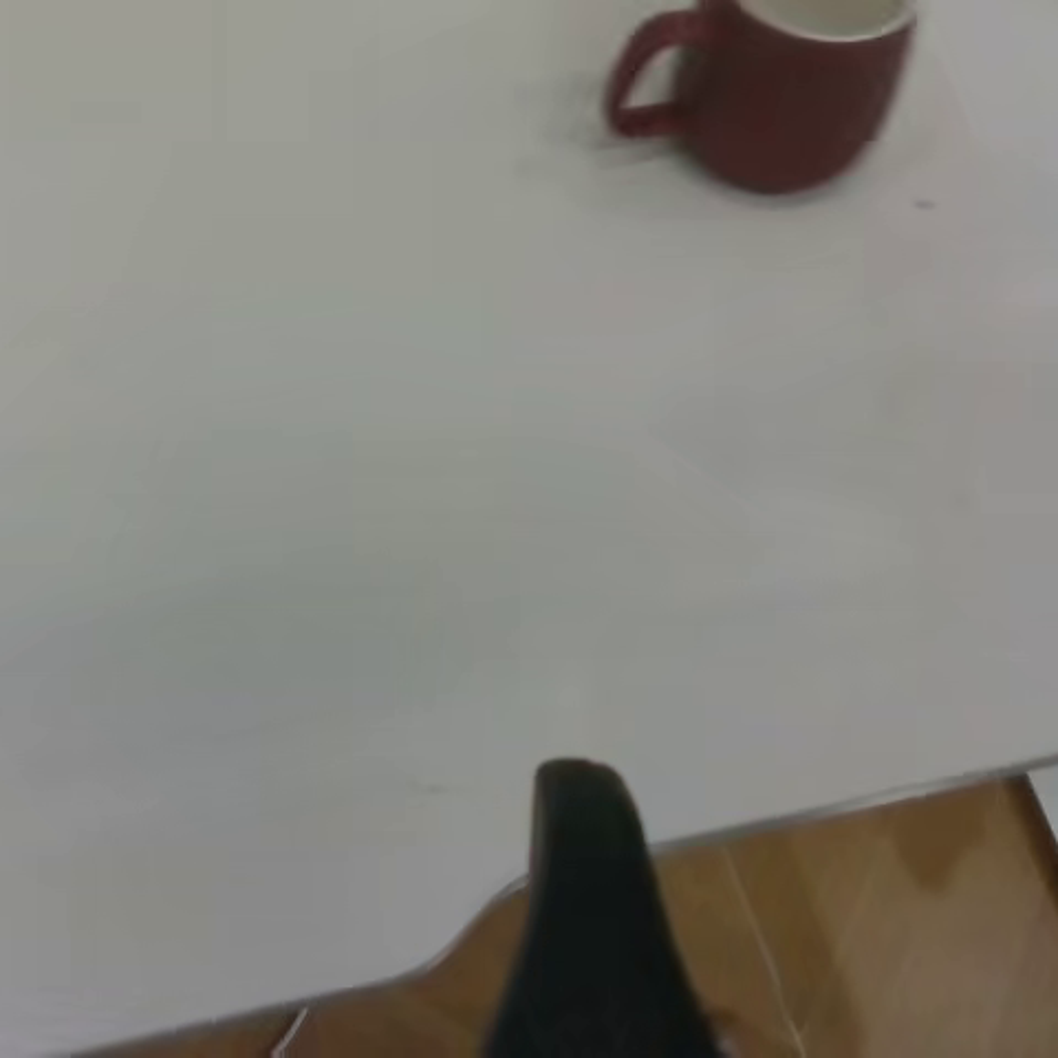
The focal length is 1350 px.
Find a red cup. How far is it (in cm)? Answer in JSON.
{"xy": [785, 82], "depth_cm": 54.2}
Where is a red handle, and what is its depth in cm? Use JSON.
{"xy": [633, 126], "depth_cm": 60.1}
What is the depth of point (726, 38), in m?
0.55
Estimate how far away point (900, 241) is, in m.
0.58
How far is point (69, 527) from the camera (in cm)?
52.6
